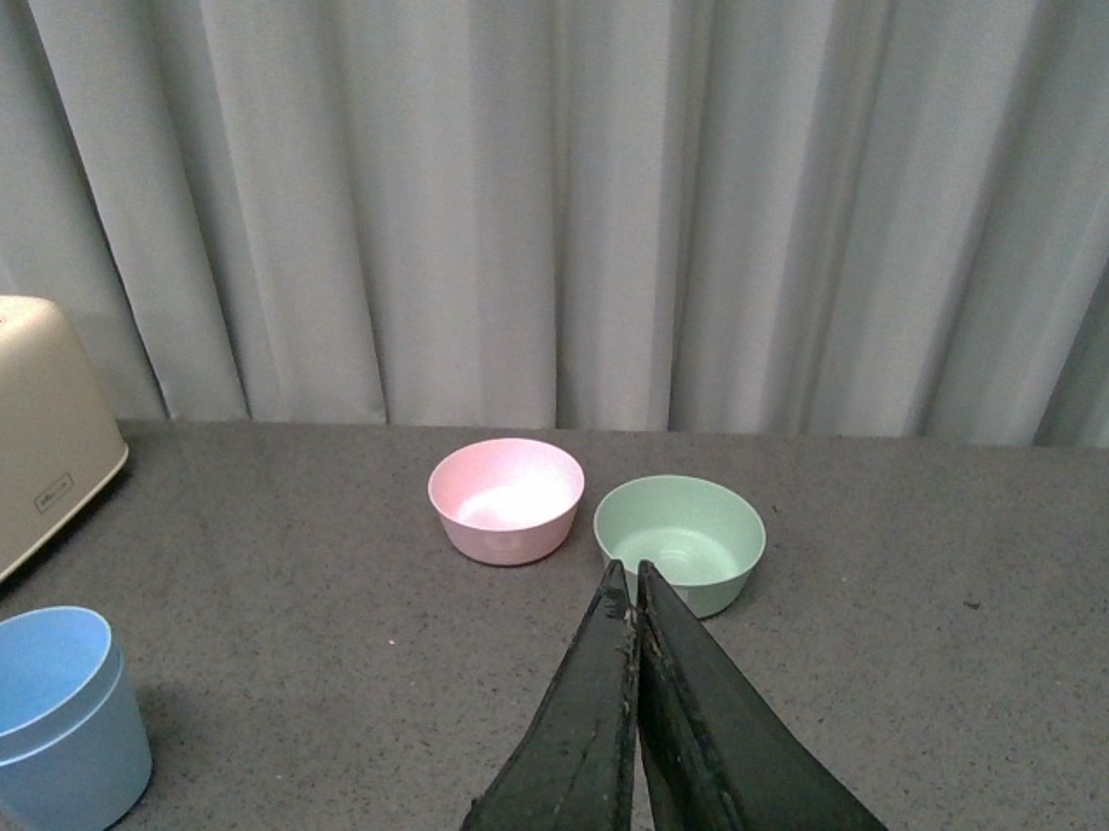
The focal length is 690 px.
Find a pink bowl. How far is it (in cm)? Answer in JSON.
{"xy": [506, 494], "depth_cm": 58.4}
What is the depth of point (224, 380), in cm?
68.3
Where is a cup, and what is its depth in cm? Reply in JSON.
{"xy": [75, 748], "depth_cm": 31.2}
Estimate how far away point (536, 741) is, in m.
0.066
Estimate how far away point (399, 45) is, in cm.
52.4
